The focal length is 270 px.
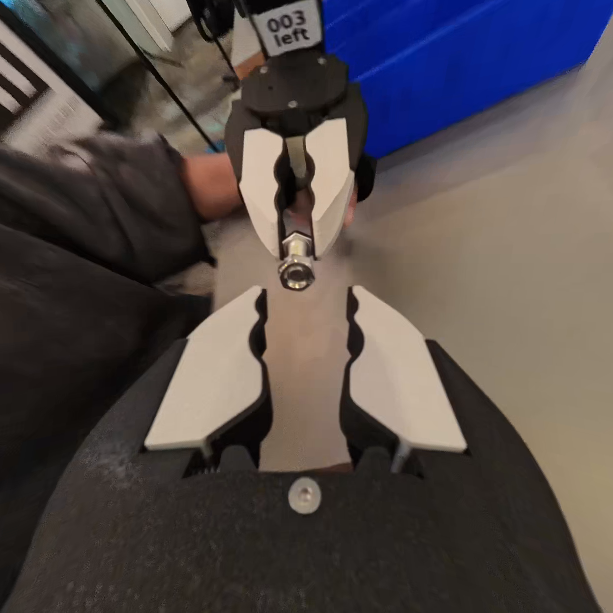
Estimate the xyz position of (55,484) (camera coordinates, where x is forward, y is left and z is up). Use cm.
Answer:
(23.5, 21.8, -15.5)

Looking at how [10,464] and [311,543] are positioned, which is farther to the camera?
[10,464]

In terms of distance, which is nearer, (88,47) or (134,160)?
(134,160)

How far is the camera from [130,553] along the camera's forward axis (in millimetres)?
42

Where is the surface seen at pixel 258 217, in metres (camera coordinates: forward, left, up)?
(0.160, 0.028, 0.053)

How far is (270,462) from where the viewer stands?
0.249 metres

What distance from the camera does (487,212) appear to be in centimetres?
26.1

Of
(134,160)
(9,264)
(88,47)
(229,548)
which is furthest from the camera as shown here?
(88,47)

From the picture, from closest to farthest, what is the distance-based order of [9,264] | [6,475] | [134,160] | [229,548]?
[229,548]
[6,475]
[9,264]
[134,160]

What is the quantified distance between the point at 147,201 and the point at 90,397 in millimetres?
253

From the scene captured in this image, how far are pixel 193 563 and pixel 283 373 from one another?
24.3cm

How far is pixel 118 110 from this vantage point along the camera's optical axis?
334.4 centimetres

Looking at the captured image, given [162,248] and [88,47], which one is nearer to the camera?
[162,248]

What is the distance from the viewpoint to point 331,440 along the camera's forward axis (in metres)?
0.237

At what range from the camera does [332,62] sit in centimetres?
18.2

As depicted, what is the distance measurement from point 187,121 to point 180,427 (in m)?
3.213

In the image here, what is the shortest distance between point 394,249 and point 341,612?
0.285 meters

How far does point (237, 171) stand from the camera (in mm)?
169

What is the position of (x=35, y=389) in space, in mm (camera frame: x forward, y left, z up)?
(245, 244, -75)

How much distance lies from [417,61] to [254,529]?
35.1 cm

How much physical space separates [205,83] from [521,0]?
3378 millimetres

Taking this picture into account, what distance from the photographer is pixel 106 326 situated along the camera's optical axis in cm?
32.7

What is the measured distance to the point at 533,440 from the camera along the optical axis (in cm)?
18.5
